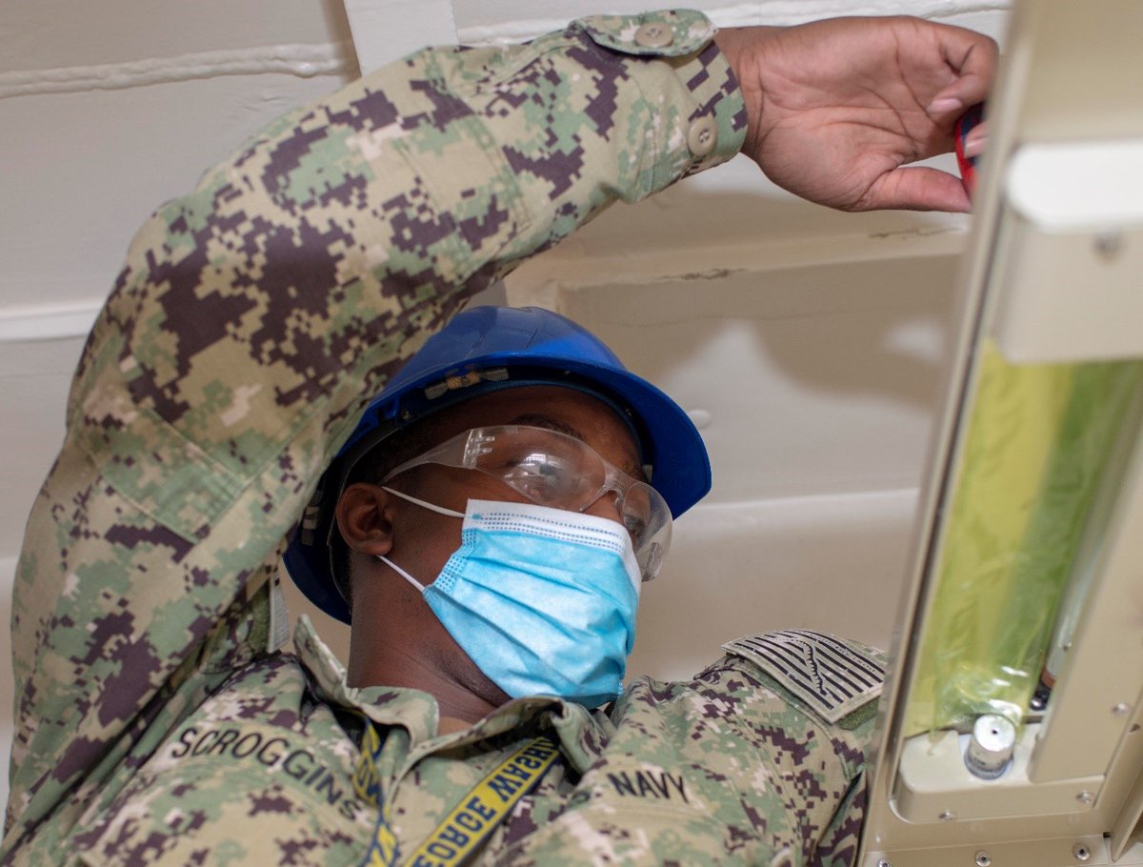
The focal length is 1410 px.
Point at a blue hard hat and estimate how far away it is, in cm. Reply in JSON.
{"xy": [482, 372], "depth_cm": 92.4}
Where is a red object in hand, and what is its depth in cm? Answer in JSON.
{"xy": [959, 138], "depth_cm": 85.4}
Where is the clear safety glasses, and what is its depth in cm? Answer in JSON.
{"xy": [560, 479], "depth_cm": 91.8}
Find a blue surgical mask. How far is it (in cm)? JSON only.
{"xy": [539, 598], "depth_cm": 88.8}
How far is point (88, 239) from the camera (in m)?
1.08
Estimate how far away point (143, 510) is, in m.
0.78
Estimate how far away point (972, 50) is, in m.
0.84
